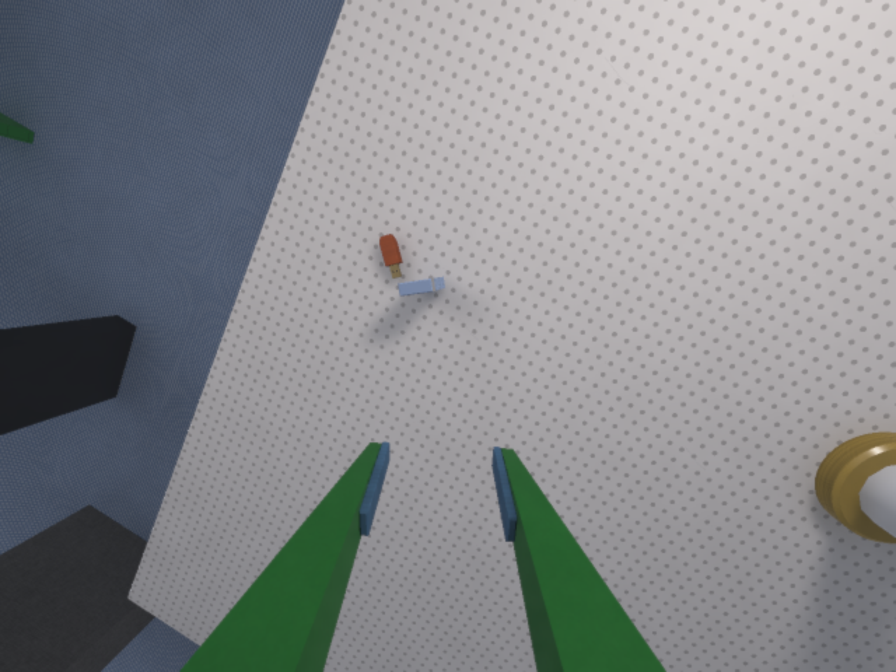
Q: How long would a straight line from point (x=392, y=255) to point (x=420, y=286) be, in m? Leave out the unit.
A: 0.062
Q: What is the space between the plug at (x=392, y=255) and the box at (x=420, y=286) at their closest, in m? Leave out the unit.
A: 0.012
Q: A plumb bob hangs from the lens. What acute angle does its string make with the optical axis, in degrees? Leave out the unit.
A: 15
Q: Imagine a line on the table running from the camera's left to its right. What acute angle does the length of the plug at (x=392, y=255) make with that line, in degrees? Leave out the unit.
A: 75
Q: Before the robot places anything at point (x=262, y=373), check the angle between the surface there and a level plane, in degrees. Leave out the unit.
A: 0
